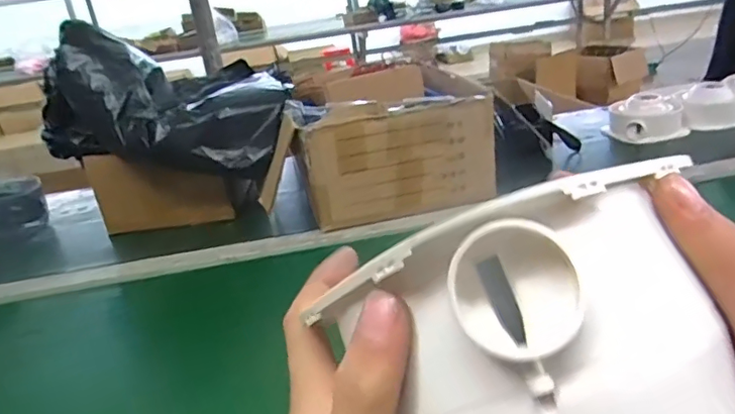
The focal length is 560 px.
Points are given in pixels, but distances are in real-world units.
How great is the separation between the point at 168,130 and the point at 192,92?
0.34 meters

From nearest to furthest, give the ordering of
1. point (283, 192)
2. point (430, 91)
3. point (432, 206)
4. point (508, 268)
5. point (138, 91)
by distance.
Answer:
point (508, 268), point (138, 91), point (432, 206), point (430, 91), point (283, 192)

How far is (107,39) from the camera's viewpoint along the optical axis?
83.3 centimetres

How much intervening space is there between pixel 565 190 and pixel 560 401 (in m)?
0.06

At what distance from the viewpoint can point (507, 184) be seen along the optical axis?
3.542ft

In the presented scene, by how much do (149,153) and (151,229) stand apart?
186 millimetres

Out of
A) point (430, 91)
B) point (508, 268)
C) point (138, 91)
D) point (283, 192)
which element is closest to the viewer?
point (508, 268)

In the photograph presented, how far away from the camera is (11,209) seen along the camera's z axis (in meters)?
0.98

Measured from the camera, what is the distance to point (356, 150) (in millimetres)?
804

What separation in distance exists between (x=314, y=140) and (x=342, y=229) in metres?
0.14

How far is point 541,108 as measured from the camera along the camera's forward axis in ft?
3.63

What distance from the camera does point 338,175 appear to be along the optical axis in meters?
0.82

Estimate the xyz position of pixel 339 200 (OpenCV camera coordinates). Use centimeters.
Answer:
(-4.1, -1.0, 83.9)

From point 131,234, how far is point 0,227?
235 mm

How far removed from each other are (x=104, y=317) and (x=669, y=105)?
1095 millimetres

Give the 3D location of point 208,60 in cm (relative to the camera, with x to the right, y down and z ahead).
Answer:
(-66.9, -61.8, 237.2)

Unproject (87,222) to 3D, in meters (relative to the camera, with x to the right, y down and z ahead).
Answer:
(-0.518, 0.029, 1.042)

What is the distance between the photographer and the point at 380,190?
850 mm

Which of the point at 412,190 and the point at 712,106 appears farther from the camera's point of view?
the point at 712,106

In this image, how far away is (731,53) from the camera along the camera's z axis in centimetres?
154.0

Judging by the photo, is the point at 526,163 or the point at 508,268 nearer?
the point at 508,268

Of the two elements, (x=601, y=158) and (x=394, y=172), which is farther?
(x=601, y=158)

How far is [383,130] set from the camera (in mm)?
804
